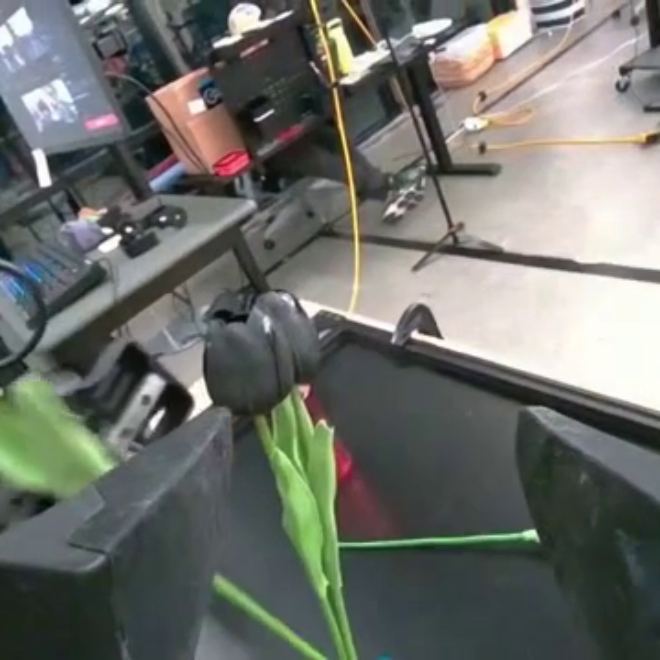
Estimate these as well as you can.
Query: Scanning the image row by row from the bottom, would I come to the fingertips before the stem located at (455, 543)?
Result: No.
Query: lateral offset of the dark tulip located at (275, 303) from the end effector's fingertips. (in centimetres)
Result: 3.5 cm to the left or so.
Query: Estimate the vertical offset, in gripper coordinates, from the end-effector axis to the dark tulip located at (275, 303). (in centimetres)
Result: The gripper should go 2.5 cm down.
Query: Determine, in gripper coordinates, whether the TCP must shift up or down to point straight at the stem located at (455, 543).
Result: The gripper should go down.
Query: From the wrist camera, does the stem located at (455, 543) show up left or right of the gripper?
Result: For the stem located at (455, 543), it's right.
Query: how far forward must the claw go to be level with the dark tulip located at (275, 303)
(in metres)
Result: 0.154 m.
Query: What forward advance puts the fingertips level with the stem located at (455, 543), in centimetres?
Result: About 32.0 cm.
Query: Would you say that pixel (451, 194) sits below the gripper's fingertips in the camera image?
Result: No.
